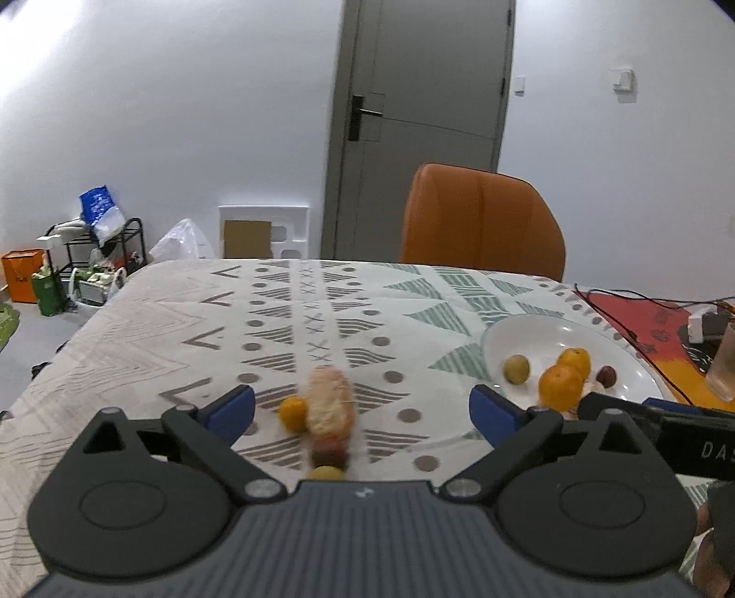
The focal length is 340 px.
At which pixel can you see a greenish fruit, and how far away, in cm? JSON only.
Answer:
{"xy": [516, 369], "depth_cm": 28.5}

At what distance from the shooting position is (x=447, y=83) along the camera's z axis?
1388 millimetres

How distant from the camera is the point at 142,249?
1544 mm

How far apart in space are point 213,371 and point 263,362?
0.148 feet

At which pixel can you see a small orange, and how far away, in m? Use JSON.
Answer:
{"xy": [293, 413], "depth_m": 0.224}

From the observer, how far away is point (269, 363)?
0.941 feet

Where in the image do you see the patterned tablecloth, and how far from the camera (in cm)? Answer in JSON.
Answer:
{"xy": [184, 331], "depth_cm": 31.5}

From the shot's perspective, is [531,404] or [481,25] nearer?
[531,404]

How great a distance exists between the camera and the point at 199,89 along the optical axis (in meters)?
1.255

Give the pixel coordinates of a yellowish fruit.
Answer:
(326, 473)

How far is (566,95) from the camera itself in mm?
1001

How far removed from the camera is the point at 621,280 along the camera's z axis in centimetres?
86.3

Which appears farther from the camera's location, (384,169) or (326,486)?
(384,169)

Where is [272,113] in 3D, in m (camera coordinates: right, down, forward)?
(-0.429, -0.904, 1.378)

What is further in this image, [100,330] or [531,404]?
[100,330]

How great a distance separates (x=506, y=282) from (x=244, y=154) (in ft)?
4.630

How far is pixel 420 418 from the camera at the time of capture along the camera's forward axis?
25.2cm

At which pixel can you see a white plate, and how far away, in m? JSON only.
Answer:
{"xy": [528, 334], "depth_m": 0.330}

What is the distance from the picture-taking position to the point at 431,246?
70.6 centimetres

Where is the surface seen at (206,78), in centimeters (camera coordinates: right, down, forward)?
(-75.2, -108.7, 123.3)

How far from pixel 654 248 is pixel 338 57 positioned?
1.494 meters

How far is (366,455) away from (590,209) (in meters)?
1.202
